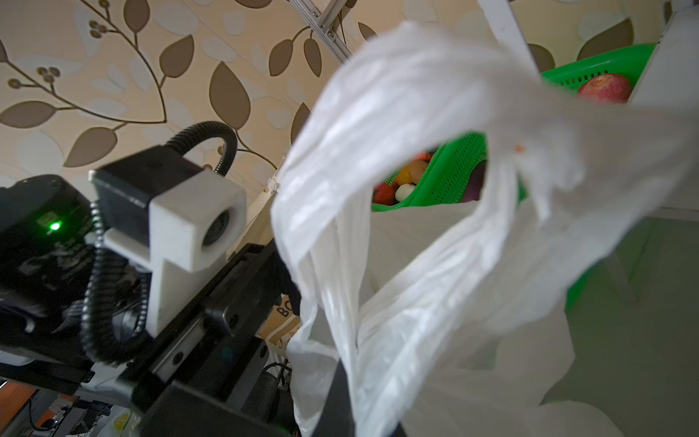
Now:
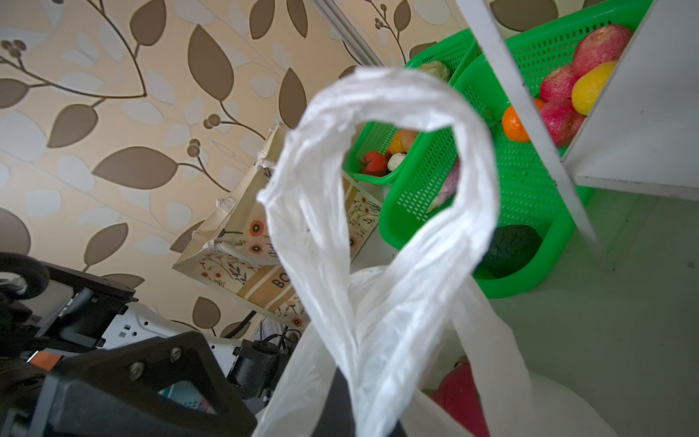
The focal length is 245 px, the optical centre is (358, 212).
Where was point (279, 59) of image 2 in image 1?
[293, 95]
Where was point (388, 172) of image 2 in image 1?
[396, 201]
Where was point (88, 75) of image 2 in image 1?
[114, 101]
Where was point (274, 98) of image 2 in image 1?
[287, 129]
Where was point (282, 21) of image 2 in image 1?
[299, 62]
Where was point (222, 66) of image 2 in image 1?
[240, 99]
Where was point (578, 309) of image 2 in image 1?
[604, 342]
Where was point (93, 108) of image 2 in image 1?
[114, 131]
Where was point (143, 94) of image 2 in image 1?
[163, 120]
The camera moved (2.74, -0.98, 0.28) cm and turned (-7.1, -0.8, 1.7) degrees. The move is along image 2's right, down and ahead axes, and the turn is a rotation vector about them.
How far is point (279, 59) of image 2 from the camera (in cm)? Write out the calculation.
In image 1: (293, 95)
Lens distortion: small, but non-square pixels can throw off triangulation
Estimated depth ≈ 67.6 cm
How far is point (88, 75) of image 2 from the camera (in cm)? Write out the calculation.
In image 1: (114, 101)
Lens distortion: small, but non-square pixels can throw off triangulation
Estimated depth ≈ 51.5 cm
